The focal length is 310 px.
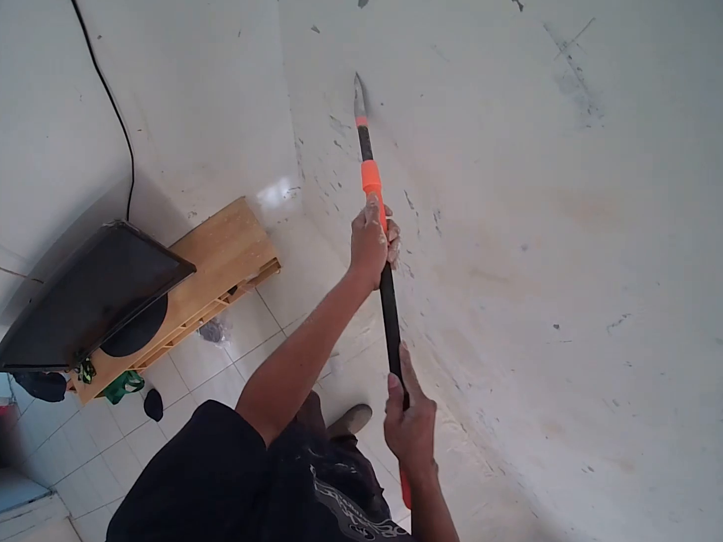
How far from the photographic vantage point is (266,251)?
1133 mm

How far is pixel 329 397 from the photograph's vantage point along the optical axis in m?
1.30

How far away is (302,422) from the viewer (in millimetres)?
633

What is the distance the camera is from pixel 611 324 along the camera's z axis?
29.2 centimetres

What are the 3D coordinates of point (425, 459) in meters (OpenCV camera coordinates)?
(0.082, 0.242, 0.334)

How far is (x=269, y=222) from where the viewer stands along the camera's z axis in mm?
1464

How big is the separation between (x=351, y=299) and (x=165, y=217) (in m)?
0.88

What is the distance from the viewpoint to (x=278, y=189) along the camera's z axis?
127.6 cm

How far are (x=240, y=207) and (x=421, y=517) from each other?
116.3 cm

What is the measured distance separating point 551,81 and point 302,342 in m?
0.42

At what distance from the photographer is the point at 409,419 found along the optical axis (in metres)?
0.35

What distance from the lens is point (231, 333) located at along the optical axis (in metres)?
1.33

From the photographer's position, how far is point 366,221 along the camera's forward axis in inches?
17.12

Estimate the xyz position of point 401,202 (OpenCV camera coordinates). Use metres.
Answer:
(0.086, -0.147, 0.644)

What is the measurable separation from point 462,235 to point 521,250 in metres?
0.13

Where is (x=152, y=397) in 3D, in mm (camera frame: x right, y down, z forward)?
(-1084, 646, 1205)

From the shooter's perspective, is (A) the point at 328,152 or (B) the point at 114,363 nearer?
(A) the point at 328,152

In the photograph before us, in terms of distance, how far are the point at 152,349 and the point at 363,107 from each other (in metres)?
1.21

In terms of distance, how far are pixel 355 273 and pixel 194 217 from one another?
0.91 meters
